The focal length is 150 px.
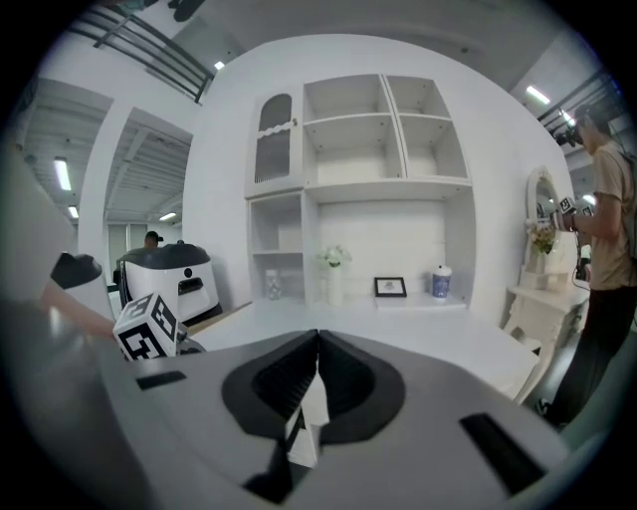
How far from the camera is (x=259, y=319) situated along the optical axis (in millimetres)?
519

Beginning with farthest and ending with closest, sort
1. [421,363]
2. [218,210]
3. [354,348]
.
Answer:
[218,210] → [354,348] → [421,363]

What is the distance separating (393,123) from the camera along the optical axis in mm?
463

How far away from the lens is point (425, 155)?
64.3 cm

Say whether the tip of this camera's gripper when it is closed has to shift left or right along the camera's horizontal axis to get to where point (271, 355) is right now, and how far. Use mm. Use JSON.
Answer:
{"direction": "left", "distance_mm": 19}

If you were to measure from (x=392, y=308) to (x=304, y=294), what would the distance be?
0.45 m

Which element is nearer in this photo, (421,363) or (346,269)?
(421,363)

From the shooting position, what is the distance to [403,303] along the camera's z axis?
58.6 centimetres

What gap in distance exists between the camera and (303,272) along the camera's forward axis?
2.810 feet

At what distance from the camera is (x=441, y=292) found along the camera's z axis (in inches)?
21.63

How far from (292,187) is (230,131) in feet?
3.57

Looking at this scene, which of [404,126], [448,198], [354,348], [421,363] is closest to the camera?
[421,363]

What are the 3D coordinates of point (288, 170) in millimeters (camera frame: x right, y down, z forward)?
(-138, -353, 568)

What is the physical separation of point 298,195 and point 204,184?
3.612ft

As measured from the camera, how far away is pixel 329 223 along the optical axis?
2.638 feet

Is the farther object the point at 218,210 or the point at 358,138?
the point at 218,210

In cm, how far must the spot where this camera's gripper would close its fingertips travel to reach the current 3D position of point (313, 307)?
55.1

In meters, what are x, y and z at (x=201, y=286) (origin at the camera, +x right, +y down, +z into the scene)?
(-0.715, 0.183, 0.747)

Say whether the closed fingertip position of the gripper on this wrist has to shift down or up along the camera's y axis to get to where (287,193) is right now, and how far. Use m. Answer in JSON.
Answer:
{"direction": "up", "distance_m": 0.312}

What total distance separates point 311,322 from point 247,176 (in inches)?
27.39

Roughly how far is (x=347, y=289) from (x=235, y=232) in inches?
33.76

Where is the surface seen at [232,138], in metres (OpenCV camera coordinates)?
(-0.731, -0.960, 0.941)

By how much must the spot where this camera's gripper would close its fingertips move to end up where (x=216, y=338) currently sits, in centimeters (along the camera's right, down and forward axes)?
(-31.6, 20.1, 26.6)

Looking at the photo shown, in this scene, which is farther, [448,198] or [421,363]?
[448,198]

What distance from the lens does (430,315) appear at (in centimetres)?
47.7

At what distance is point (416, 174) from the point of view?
671mm

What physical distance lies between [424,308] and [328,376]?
0.61m
